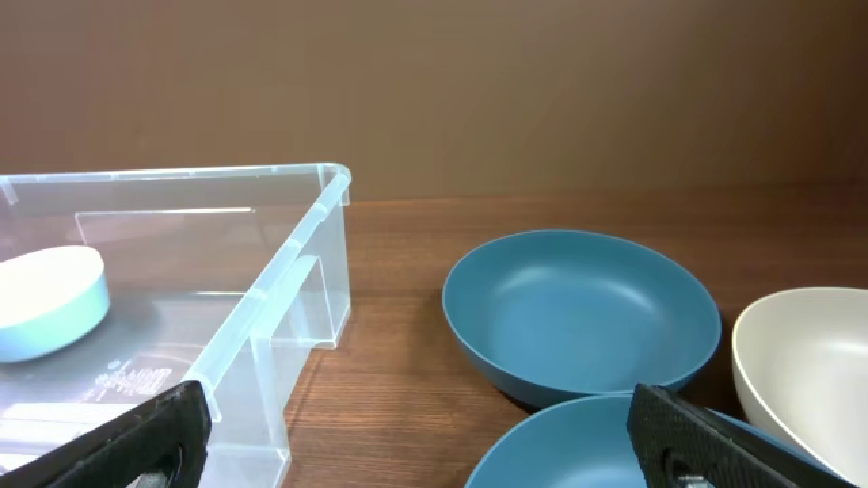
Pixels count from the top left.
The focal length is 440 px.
### Where, left or right, would the container at (219, 239) be in a top-bottom flipped copy of the picture?
left

### Is the blue bowl at (583, 317)'s pixel x-coordinate greater than half the image width?
yes

